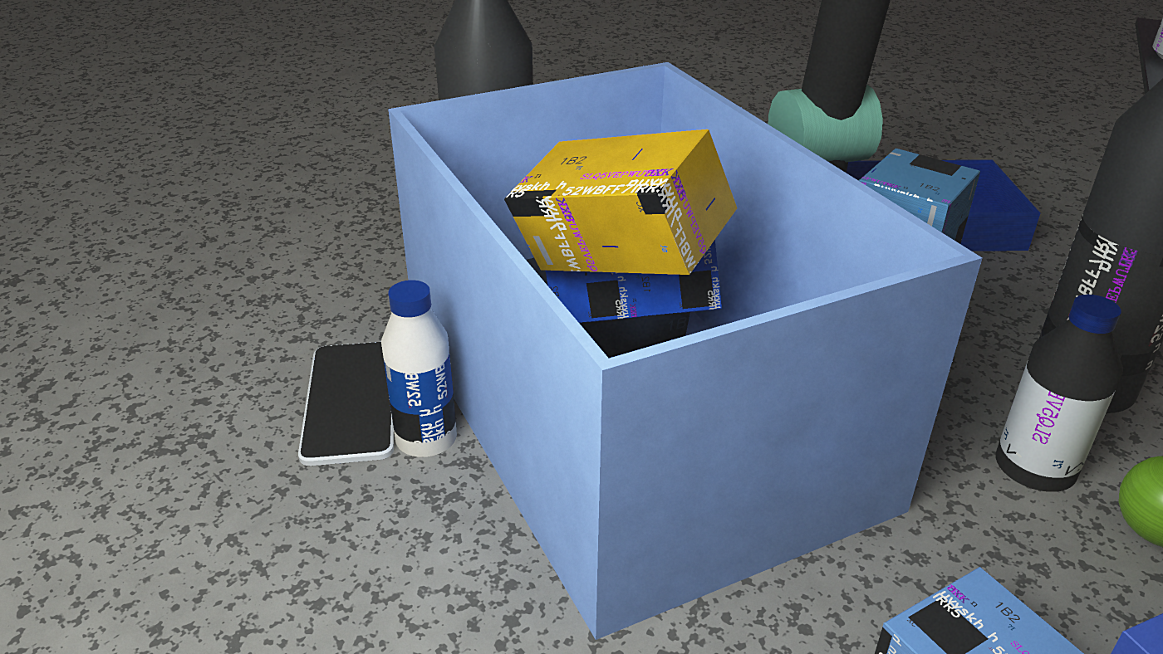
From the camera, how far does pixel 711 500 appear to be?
58.4 centimetres

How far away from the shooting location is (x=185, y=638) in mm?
608

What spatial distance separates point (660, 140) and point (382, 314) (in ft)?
1.245

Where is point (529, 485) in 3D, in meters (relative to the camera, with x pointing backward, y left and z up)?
(-0.660, 0.036, -0.111)

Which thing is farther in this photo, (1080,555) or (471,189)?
(471,189)

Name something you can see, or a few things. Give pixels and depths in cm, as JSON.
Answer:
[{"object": "phone", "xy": [346, 407], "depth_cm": 78.4}, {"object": "box", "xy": [625, 203], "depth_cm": 61.0}]

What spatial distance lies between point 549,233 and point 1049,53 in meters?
1.225

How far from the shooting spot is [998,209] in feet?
3.536

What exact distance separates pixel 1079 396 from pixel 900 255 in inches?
6.84

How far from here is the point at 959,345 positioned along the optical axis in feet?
2.870

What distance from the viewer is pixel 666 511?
0.570 m

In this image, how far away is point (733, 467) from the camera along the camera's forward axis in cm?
57.6

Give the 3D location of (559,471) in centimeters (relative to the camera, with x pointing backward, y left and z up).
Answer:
(-59.0, 1.4, -9.0)

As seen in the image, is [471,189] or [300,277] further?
[300,277]

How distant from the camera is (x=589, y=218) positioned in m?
0.638

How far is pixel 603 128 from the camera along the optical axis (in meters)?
0.853

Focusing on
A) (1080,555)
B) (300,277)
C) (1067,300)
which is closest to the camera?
(1080,555)

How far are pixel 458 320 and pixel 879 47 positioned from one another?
3.643 ft
